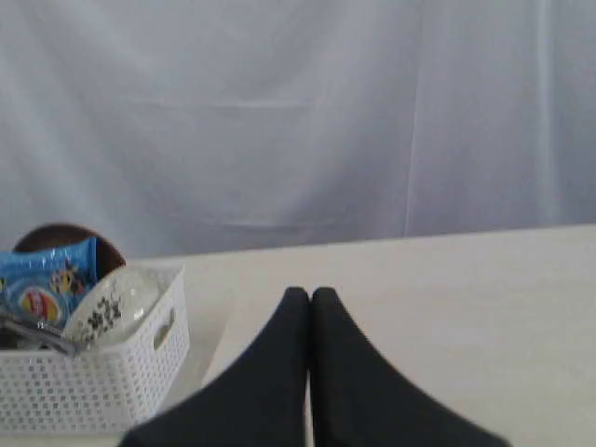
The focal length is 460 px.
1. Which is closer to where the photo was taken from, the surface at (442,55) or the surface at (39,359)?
That would be the surface at (39,359).
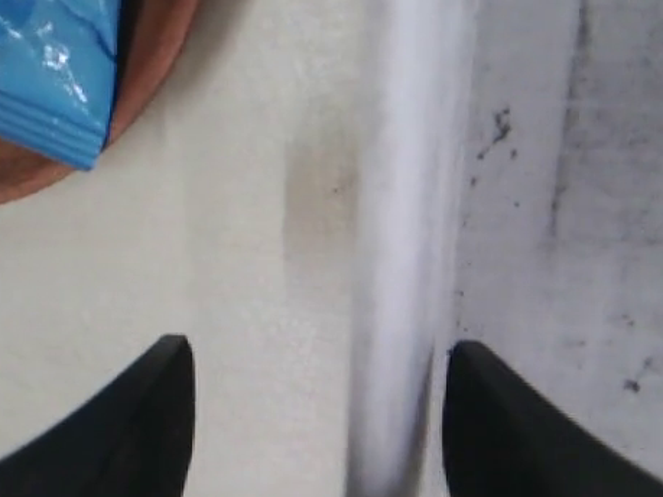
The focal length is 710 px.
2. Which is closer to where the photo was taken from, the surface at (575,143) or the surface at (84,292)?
That would be the surface at (575,143).
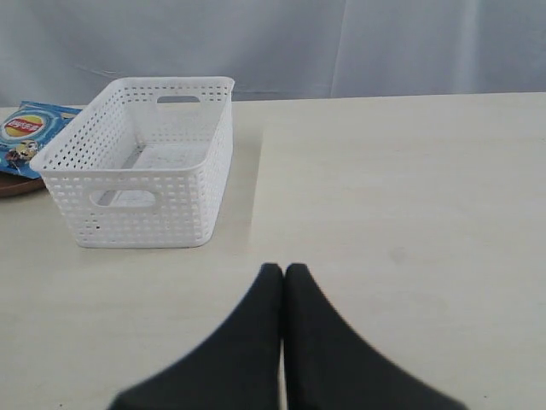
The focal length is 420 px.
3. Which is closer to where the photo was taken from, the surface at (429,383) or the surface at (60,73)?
That would be the surface at (429,383).
